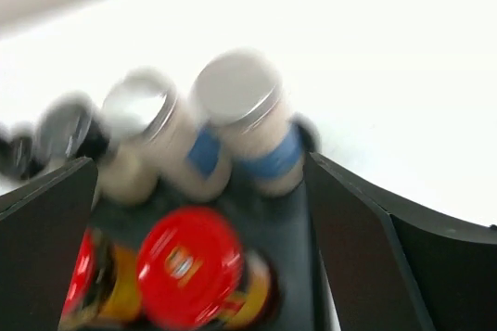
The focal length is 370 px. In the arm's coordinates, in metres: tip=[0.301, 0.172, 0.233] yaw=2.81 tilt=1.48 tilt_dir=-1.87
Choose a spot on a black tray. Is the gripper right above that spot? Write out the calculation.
Black tray: at (274, 226)
Going straight down, the gripper lands at: (300, 268)
Offset right in the picture ~ -0.018 m
Offset up in the picture ~ 0.039 m
Picture right, in the arm's axes = (cos(yaw), sin(yaw)) = (cos(2.81), sin(2.81)) = (-0.946, 0.326)
Picture up, in the arm's axes = (-sin(yaw), cos(yaw)) = (-0.326, -0.946)
Move = offset right * picture right + offset up * picture up = -0.018 * (-0.946, 0.326) + 0.039 * (-0.326, -0.946) = (0.004, -0.043) m
Goal = tip + move = (0.301, 0.172) + (0.004, -0.043) = (0.305, 0.129) m
Distance to move = sqrt(0.004**2 + (-0.043)**2) = 0.043 m
Lined up (within 0.02 m)? 0.043 >= 0.02, so no
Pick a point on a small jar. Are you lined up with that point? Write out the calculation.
Small jar: at (239, 90)
Going straight down, the gripper lands at: (300, 268)
Offset right in the picture ~ 0.001 m
Offset up in the picture ~ 0.086 m
Picture right, in the arm's axes = (cos(yaw), sin(yaw)) = (cos(2.81), sin(2.81)) = (-0.946, 0.326)
Picture up, in the arm's axes = (-sin(yaw), cos(yaw)) = (-0.326, -0.946)
Move = offset right * picture right + offset up * picture up = 0.001 * (-0.946, 0.326) + 0.086 * (-0.326, -0.946) = (-0.029, -0.081) m
Goal = tip + move = (0.301, 0.172) + (-0.029, -0.081) = (0.272, 0.091) m
Distance to move = sqrt((-0.029)**2 + (-0.081)**2) = 0.086 m
Lined up (within 0.02 m)? 0.086 >= 0.02, so no
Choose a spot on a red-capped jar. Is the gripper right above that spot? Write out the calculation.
Red-capped jar: at (200, 280)
Going straight down, the gripper lands at: (300, 268)
Offset right in the picture ~ -0.034 m
Offset up in the picture ~ -0.028 m
Picture right, in the arm's axes = (cos(yaw), sin(yaw)) = (cos(2.81), sin(2.81)) = (-0.946, 0.326)
Picture up, in the arm's axes = (-sin(yaw), cos(yaw)) = (-0.326, -0.946)
Move = offset right * picture right + offset up * picture up = -0.034 * (-0.946, 0.326) + (-0.028) * (-0.326, -0.946) = (0.041, 0.015) m
Goal = tip + move = (0.301, 0.172) + (0.041, 0.015) = (0.342, 0.187) m
Distance to move = sqrt(0.041**2 + 0.015**2) = 0.044 m
Lined up (within 0.02 m)? 0.044 >= 0.02, so no
